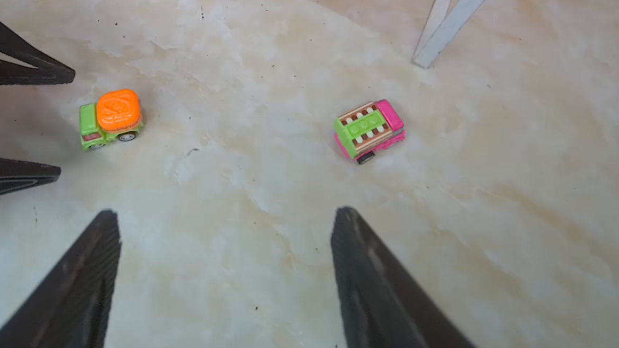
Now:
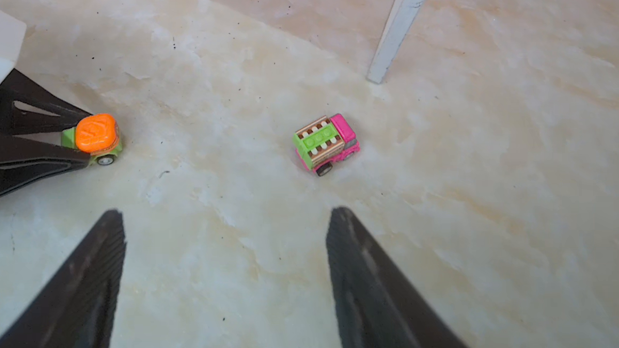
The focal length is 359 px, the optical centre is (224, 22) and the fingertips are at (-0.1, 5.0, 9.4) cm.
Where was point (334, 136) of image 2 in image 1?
[381, 124]
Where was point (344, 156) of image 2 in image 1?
[388, 144]
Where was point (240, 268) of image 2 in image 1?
[274, 256]
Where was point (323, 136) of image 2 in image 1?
[369, 123]
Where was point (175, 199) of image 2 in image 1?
[205, 179]
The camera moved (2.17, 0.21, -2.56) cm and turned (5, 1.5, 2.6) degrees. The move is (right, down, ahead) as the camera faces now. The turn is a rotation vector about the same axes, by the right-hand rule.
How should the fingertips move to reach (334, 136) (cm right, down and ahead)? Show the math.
In image 1: (381, 124)
Lens distortion: small
Without the rotation = (381, 124) rotated by (-5, -1.5, -2.6) degrees = (379, 150)
Parallax in x = 379 - 334 = 45 px
Pixels from centre = 379 - 224 = 155 px
Depth = (focal length * move right - pixels from centre * move ahead) / parallax = (359 * 2.17 - 155 * (-2.56)) / 45 = (779.03 - (-396.8)) / 45 = 1175.83 / 45 = 26.1 cm
Right of the camera ~ 8.0 cm
Down from the camera ~ 7.8 cm
From the fingertips = (right, down, depth) - fingertips = (8.0, 7.8, 26.1) - (-0.1, 5.0, 9.4) = (8.1, 2.8, 16.7) cm
If I closed now, would that point be between the fingertips? no
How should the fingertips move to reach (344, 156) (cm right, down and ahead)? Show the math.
In image 1: (388, 144)
Lens distortion: small
Without the rotation = (388, 144) rotated by (-5, -1.5, -2.6) degrees = (388, 171)
Parallax in x = 388 - 344 = 44 px
Pixels from centre = 388 - 224 = 164 px
Depth = (focal length * move right - pixels from centre * move ahead) / parallax = (359 * 2.17 - 164 * (-2.56)) / 44 = (779.03 - (-419.84)) / 44 = 1198.87 / 44 = 27.2 cm
Right of the camera ~ 9.1 cm
Down from the camera ~ 9.6 cm
From the fingertips = (right, down, depth) - fingertips = (9.1, 9.6, 27.2) - (-0.1, 5.0, 9.4) = (9.2, 4.6, 17.8) cm
If I closed now, would that point be between the fingertips? no
